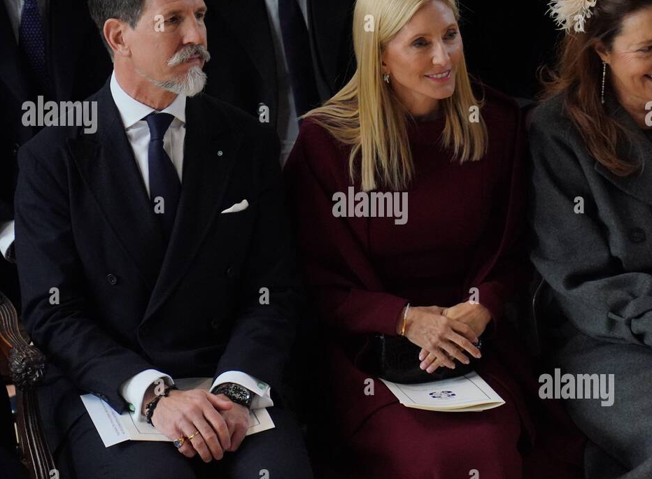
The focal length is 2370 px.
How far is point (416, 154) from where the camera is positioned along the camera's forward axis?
20.9ft

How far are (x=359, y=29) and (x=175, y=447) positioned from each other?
142 cm

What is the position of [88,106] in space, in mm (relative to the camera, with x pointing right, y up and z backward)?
(-606, 339, -6063)

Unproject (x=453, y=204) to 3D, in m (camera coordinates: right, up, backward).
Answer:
(0.34, 0.09, -6.36)

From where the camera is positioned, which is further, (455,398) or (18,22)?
(18,22)

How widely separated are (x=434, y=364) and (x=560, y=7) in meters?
1.06

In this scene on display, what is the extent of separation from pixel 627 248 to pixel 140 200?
130 cm

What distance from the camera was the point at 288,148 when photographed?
7.22m

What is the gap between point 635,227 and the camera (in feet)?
20.4

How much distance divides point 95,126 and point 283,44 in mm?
1292

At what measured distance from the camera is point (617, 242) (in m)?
6.21

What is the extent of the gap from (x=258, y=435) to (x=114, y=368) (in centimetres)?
38

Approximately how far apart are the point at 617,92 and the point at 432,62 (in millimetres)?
556

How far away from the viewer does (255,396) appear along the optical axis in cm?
576

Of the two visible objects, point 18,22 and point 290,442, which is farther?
point 18,22

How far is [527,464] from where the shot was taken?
6136 millimetres

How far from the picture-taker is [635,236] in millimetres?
6220

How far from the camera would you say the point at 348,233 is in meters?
6.32

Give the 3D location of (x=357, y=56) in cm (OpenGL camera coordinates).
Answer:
(8, 50, -644)

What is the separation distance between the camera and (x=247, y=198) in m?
6.06
